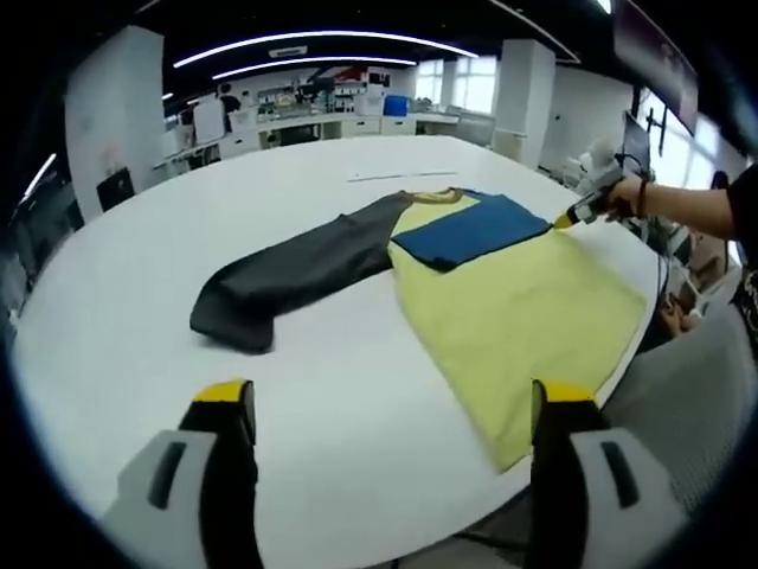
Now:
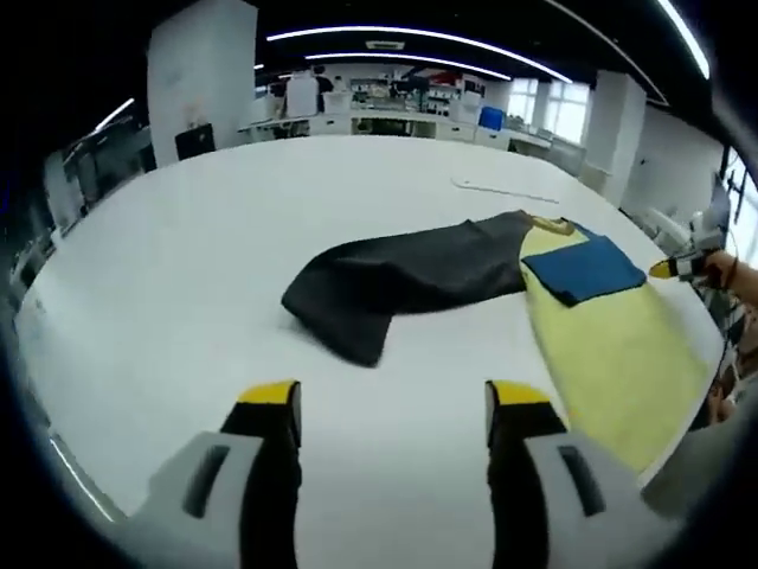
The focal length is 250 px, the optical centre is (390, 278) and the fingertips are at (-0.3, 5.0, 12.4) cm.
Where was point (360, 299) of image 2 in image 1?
[245, 309]
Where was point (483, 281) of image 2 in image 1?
[346, 269]
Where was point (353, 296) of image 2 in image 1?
[240, 309]
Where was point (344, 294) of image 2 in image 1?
[233, 308]
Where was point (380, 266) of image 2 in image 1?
[254, 277]
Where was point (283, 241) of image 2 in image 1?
[193, 270]
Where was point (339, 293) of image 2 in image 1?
[232, 306]
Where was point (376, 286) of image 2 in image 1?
[252, 295]
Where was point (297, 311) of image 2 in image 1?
[203, 327]
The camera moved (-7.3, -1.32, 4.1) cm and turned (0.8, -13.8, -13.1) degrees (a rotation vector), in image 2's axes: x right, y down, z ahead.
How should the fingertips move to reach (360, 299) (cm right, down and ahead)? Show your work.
In image 1: (245, 309)
Lens distortion: too large to triangulate
Depth by eye: about 21.6 cm
Right of the camera = (x - centre x) * depth / focal length = (360 - 390) * 21.6 / 250 = -2.6 cm
Down from the camera = (y - centre y) * depth / focal length = (299 - 278) * 21.6 / 250 = 1.8 cm
From the fingertips = (right, down, depth) - fingertips = (-2.6, 1.8, 21.6) - (-0.3, 5.0, 12.4) = (-2.3, -3.2, 9.2) cm
Between the fingers? no
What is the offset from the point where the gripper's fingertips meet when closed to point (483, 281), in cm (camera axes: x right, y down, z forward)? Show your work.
In image 1: (346, 269)
Lens distortion: small
Without the rotation = (346, 269) rotated by (-0.8, 13.8, 13.1) degrees = (409, 270)
Shift in x = 409 - 483 = -74 px
Pixels from centre = 409 - 390 = 19 px
Depth = (focal length * move right - pixels from centre * move ahead) / shift = (250 * (-7.3) - 19 * 4.1) / (-74) = (-1825 - 77.9) / (-74) = -1902.9 / (-74) = 25.7 cm
Right of the camera: about 10.1 cm
Down from the camera: about 0.3 cm
From the fingertips = (right, down, depth) - fingertips = (10.1, 0.3, 25.7) - (-0.3, 5.0, 12.4) = (10.4, -4.7, 13.3) cm
Between the fingers? no
